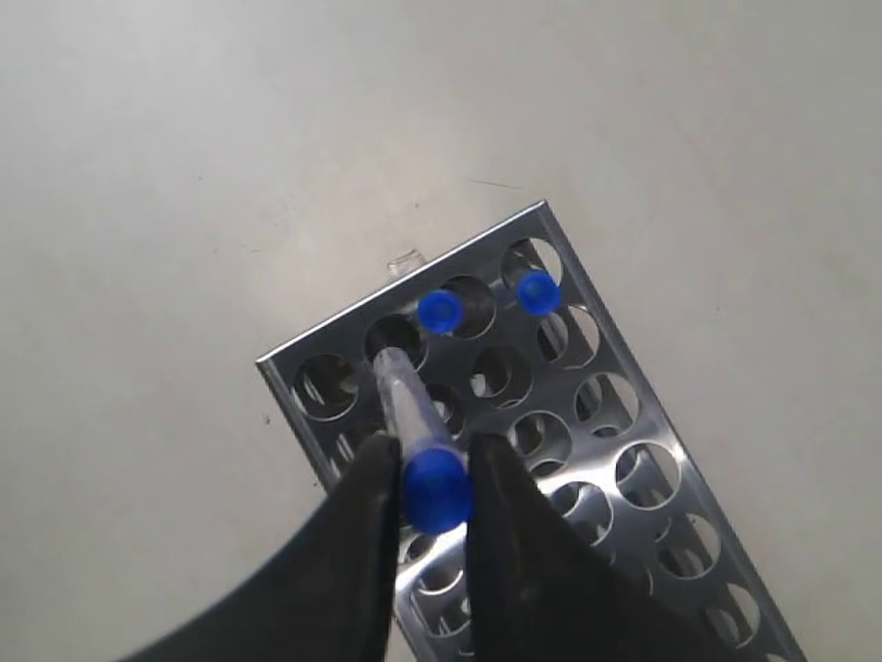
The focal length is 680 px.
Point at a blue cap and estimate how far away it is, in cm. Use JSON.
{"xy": [436, 483], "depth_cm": 12.1}
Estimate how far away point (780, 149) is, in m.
0.33
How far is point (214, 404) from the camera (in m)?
0.30
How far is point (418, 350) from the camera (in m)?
0.22
